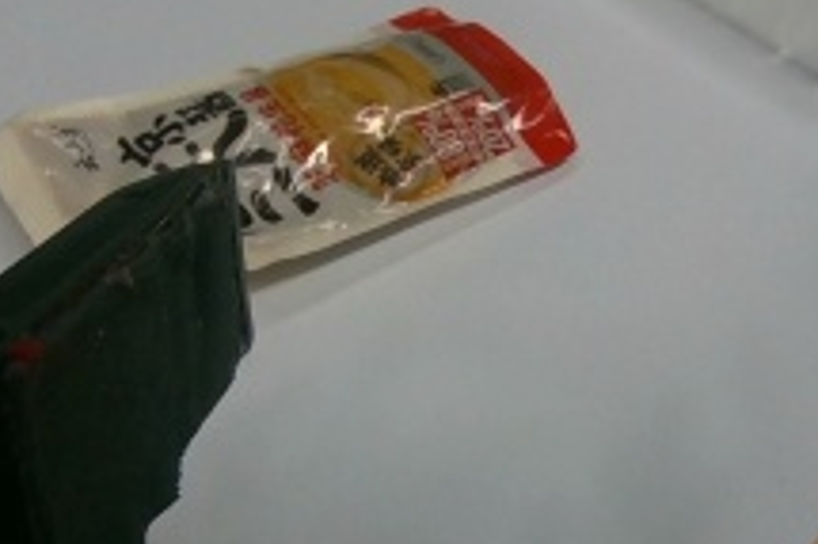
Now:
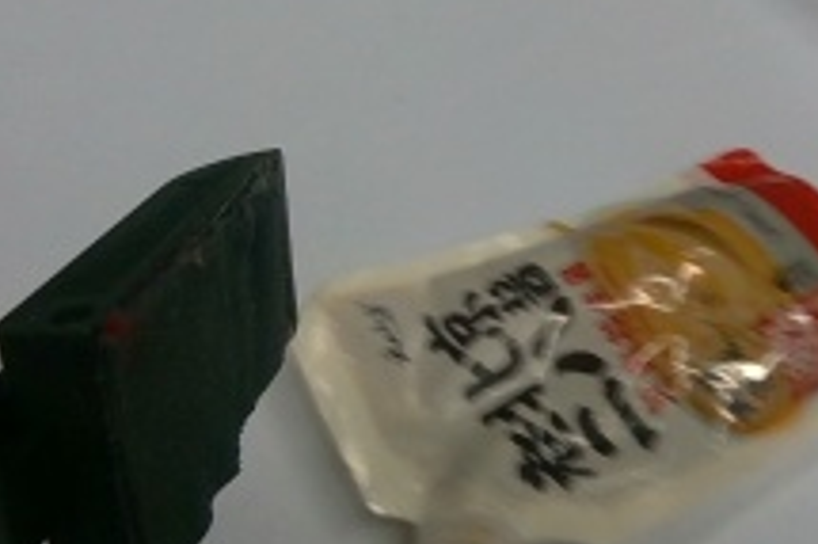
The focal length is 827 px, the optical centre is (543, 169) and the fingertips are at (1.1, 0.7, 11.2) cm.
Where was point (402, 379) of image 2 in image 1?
[91, 181]
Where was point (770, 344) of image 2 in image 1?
[423, 134]
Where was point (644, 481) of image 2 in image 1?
[306, 239]
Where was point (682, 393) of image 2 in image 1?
[343, 174]
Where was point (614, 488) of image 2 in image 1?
[276, 242]
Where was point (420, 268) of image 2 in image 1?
[118, 103]
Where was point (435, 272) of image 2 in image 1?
[133, 107]
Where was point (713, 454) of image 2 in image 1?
[367, 217]
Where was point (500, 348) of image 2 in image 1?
[181, 151]
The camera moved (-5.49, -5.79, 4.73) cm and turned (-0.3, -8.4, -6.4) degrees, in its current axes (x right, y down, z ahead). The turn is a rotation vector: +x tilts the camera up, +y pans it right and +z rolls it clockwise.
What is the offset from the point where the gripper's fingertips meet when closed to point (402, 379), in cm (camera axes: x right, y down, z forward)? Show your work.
Same point in image 1: (91, 181)
Lens distortion: small
Corrected for the turn = (91, 181) rotated by (0.3, 8.4, 6.4) degrees = (239, 135)
Shift in y = 135 - 379 = -244 px
Pixels from centre = 135 - 169 = -34 px
Depth = (focal length * move down - pixels from centre * move ahead) / shift = (827 * (-5.79) - (-34) * 4.73) / (-244) = (-4788.33 - (-160.82)) / (-244) = -4627.51 / (-244) = 19.0 cm
Right of the camera = (x - centre x) * depth / focal length = (402 - 543) * 19.0 / 827 = -3.2 cm
Down from the camera = (y - centre y) * depth / focal length = (379 - 169) * 19.0 / 827 = 4.8 cm
Offset = (right, down, depth) - fingertips = (-3.2, 4.8, 19.0) - (1.1, 0.7, 11.2) = (-4.3, 4.1, 7.8) cm
Is that point where the fingertips would close? no
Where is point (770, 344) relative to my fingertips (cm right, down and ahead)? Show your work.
Same point in image 1: (423, 134)
Lens distortion: small
Corrected for the turn = (423, 134) rotated by (0.3, 8.4, 6.4) degrees = (550, 124)
Shift in x = 550 - 770 = -220 px
Pixels from centre = 550 - 543 = 7 px
Depth = (focal length * move right - pixels from centre * move ahead) / shift = (827 * (-5.49) - 7 * 4.73) / (-220) = (-4540.23 - 33.11) / (-220) = -4573.34 / (-220) = 20.8 cm
Right of the camera = (x - centre x) * depth / focal length = (770 - 543) * 20.8 / 827 = 5.7 cm
Down from the camera = (y - centre y) * depth / focal length = (344 - 169) * 20.8 / 827 = 4.4 cm
Offset = (right, down, depth) - fingertips = (5.7, 4.4, 20.8) - (1.1, 0.7, 11.2) = (4.6, 3.7, 9.6) cm
Is that point where the fingertips would close? no
